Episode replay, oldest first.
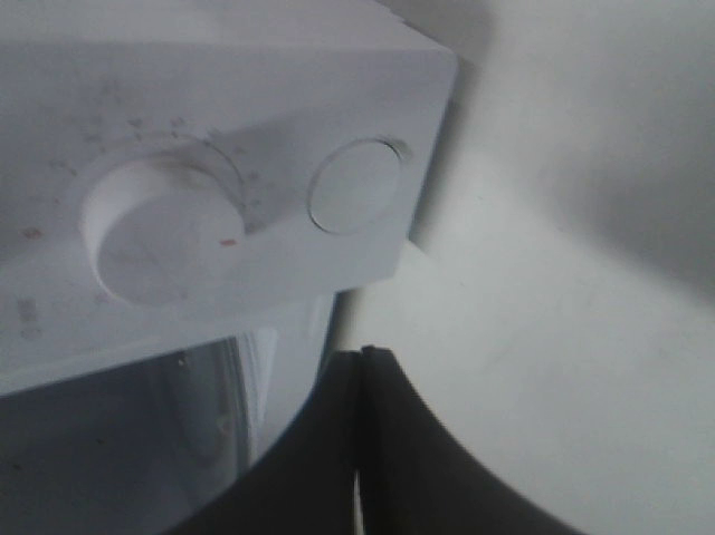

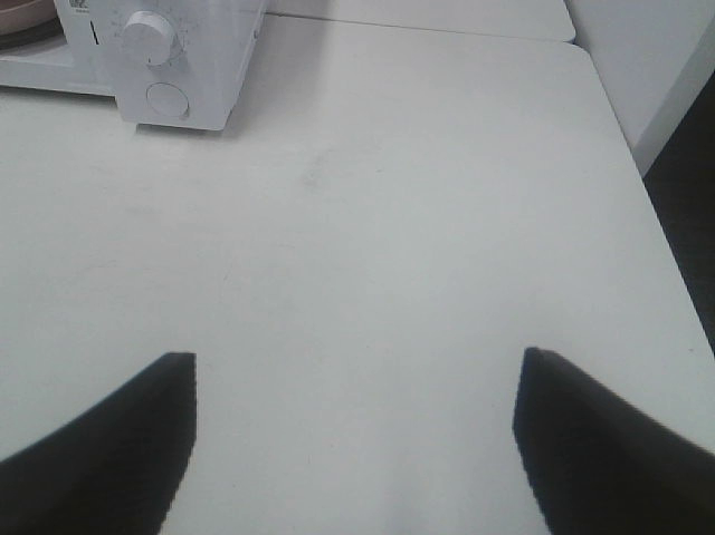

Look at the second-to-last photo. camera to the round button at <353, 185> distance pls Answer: Somewhere near 18.0 centimetres.
